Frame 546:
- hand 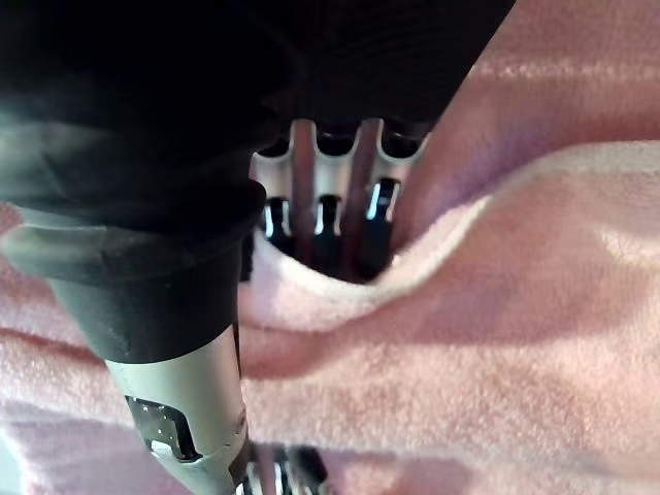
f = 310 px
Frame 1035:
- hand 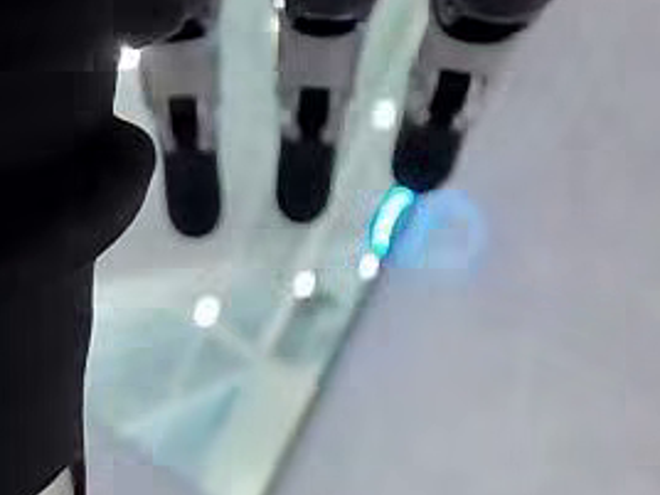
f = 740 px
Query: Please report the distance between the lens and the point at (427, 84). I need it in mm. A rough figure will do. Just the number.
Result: 133
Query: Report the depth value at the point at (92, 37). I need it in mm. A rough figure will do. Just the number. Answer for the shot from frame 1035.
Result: 52
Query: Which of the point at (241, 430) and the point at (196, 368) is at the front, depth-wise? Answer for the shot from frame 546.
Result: point at (196, 368)
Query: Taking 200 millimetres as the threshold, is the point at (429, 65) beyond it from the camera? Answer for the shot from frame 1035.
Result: no
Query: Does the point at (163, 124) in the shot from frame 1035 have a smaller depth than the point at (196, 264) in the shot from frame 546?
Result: no
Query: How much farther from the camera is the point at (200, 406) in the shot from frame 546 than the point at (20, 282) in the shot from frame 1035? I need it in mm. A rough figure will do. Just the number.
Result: 20
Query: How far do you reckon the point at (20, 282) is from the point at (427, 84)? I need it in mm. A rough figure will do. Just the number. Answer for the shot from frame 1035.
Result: 93
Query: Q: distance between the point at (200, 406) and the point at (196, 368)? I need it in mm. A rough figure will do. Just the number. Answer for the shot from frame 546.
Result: 13
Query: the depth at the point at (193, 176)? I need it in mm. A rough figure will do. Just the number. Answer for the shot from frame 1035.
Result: 176
